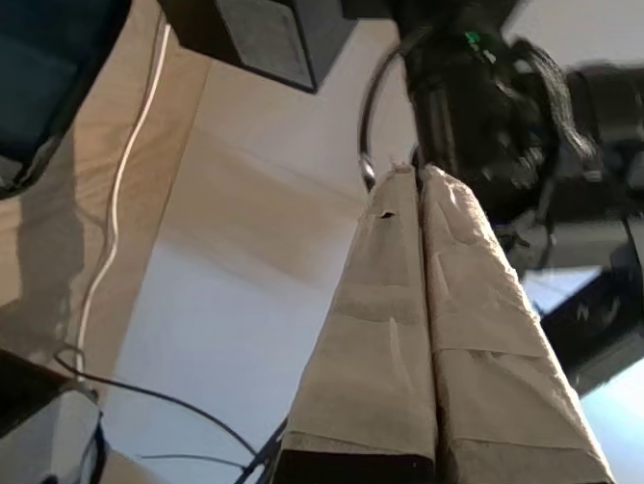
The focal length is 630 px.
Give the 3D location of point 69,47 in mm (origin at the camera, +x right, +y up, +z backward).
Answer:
(-187, 145, -473)

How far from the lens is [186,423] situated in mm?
1072

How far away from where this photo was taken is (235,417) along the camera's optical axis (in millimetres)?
1052

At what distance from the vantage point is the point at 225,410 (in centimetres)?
105.4

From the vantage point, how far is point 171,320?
105.3cm

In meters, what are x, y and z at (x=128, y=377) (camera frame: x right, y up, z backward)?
(-0.324, -0.224, -1.082)

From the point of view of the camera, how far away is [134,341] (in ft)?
3.52

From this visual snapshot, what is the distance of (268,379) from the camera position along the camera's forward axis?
1.03 meters

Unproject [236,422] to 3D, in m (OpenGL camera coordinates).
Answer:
(-0.140, -0.293, -1.053)

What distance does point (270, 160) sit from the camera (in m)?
0.99

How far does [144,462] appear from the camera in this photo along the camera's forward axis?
1.10m

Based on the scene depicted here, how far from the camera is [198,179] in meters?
1.01

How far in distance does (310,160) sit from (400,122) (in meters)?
0.15
